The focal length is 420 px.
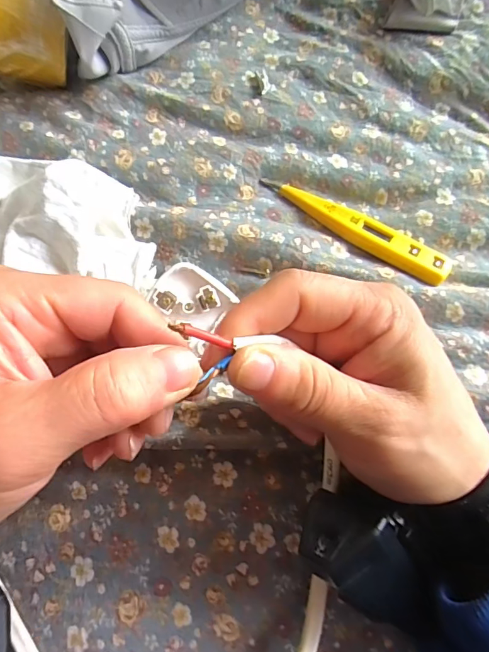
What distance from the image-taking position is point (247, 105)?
0.912ft

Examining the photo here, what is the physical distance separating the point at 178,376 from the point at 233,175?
0.180 metres

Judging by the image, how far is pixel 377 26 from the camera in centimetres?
30.0

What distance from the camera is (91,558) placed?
207 mm

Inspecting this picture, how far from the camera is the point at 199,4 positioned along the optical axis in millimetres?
281

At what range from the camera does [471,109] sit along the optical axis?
0.290 m

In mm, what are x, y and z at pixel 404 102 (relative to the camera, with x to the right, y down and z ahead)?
(109, -151, 288)

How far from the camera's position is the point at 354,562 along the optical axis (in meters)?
0.159

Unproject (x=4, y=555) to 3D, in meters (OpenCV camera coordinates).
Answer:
(-0.122, 0.116, 0.212)

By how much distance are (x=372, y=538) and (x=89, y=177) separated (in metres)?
0.239

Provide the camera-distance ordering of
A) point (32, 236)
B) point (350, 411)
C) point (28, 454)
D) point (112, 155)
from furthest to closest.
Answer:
point (112, 155) > point (32, 236) > point (350, 411) > point (28, 454)

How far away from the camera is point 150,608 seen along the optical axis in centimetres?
20.0

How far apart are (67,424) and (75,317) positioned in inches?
1.45

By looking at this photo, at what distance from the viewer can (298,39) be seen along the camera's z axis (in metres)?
0.298

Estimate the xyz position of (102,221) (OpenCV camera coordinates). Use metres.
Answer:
(-0.085, -0.062, 0.250)

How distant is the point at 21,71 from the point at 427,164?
0.875 feet

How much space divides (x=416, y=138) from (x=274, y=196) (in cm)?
10.6

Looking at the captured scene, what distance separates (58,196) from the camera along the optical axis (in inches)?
9.16

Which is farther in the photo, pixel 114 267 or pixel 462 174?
pixel 462 174

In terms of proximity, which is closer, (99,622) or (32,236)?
(99,622)

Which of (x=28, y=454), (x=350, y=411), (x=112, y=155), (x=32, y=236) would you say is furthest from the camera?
(x=112, y=155)

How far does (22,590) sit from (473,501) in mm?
212

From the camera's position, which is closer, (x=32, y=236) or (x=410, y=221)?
(x=32, y=236)
